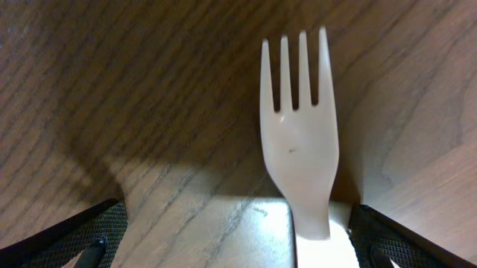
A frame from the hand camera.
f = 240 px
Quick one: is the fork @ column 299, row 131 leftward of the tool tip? No.
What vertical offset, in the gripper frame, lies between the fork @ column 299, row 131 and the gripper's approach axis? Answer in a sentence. Go 39 millimeters up.
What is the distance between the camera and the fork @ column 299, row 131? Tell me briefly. Roughly 78 millimeters from the viewpoint.
